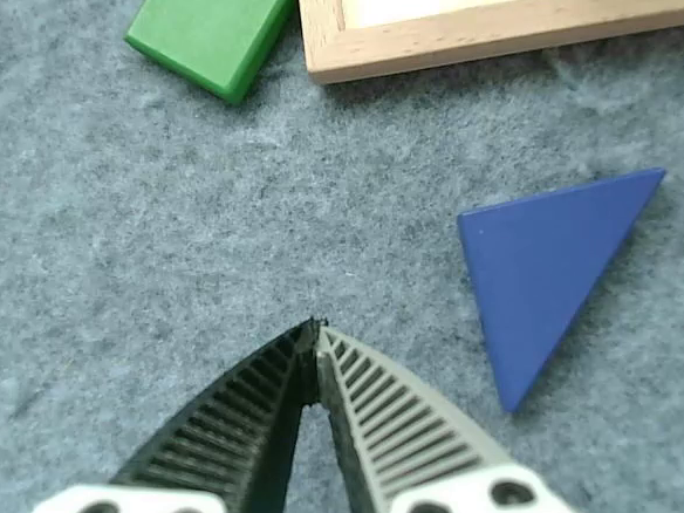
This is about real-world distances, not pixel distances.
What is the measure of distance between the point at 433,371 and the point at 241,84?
0.09 metres

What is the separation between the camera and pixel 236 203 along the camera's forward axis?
141 mm

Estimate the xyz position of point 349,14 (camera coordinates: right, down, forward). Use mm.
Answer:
(2, -62, 136)

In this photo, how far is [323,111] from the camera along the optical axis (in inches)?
5.48

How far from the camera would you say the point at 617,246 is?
0.378 feet

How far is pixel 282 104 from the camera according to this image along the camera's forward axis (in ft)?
0.46

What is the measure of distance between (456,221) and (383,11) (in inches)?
2.24

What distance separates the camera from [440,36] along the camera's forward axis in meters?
0.13

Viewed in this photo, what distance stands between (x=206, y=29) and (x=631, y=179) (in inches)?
4.26

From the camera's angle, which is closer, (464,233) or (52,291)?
(464,233)

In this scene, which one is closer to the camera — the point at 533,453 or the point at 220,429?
the point at 220,429

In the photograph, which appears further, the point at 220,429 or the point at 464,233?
the point at 464,233

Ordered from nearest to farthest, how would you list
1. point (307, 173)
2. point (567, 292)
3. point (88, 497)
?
point (88, 497) → point (567, 292) → point (307, 173)

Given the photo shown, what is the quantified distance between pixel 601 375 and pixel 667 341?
16 mm

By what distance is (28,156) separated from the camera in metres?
0.15

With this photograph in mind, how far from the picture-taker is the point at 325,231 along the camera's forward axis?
0.14 metres

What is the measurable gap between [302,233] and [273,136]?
0.03 m

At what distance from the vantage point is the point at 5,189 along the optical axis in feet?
0.51

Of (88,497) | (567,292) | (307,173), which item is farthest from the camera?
(307,173)

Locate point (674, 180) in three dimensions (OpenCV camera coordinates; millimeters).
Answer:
(77, -18, 123)

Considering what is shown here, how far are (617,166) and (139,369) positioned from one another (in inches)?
5.17

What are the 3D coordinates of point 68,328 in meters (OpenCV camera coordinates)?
(-0.076, 0.020, 0.147)

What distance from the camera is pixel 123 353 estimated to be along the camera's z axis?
0.14m
